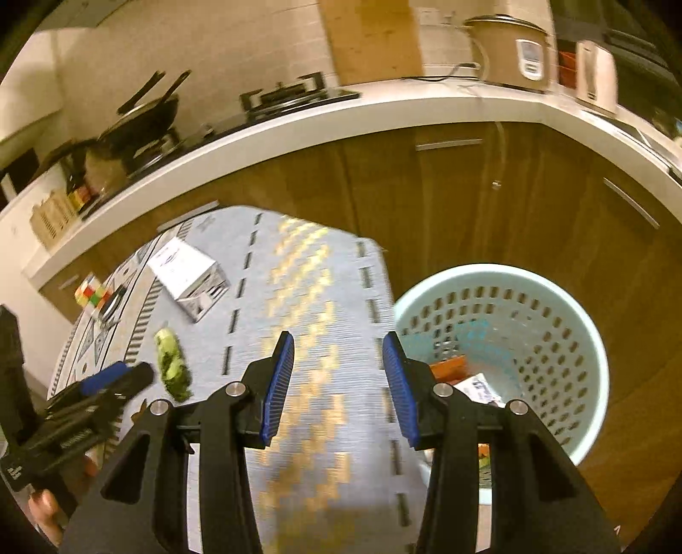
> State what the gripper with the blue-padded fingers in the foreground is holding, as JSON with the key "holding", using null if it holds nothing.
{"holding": null}
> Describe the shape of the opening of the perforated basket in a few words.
round
> Kindly provide the distance between the point at 171,365 and the light blue perforated basket at 550,341.
432 mm.
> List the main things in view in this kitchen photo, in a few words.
table, basket, wok, stove, rice cooker, kettle, white box, cabinets
> distance from camera to the point at 171,365?
185 mm.
